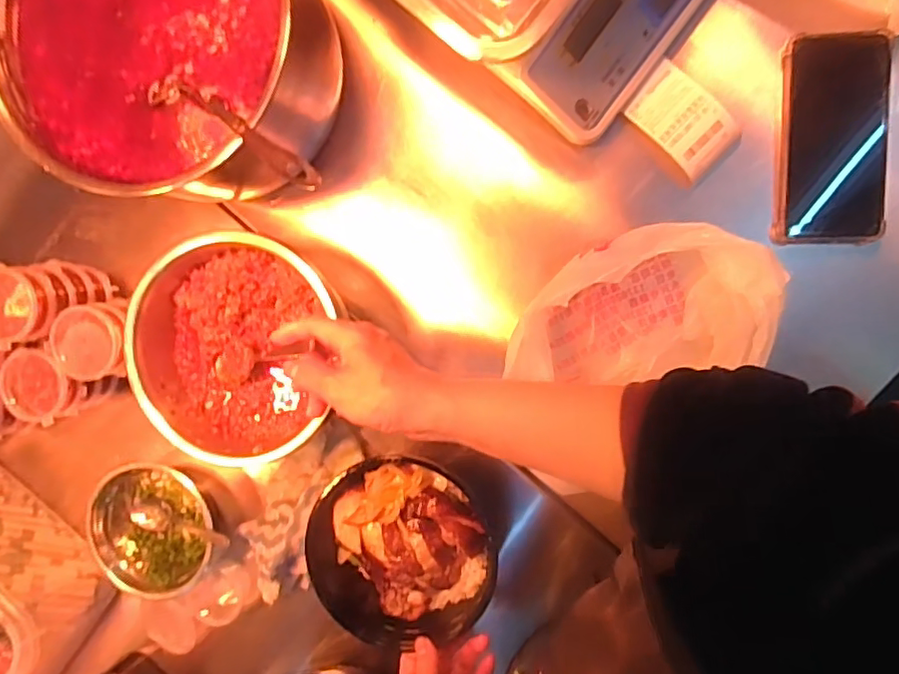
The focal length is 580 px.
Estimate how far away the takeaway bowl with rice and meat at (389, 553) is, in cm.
51.3
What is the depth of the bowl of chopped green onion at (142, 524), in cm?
57.6
